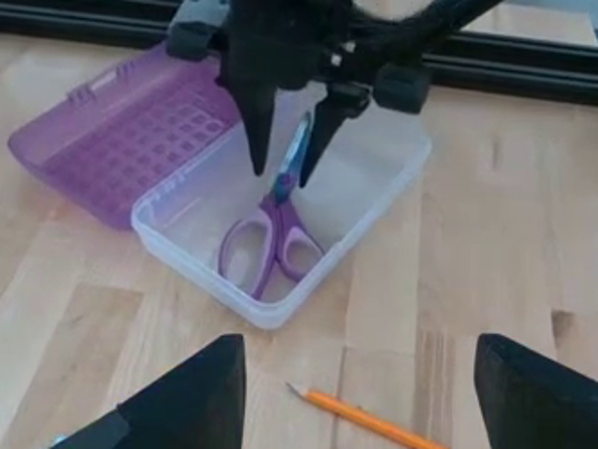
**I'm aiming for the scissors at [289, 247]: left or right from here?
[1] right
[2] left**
[2] left

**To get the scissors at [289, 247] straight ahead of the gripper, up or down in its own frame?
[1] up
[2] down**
[2] down

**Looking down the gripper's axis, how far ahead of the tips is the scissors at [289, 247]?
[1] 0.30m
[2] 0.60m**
[1] 0.30m

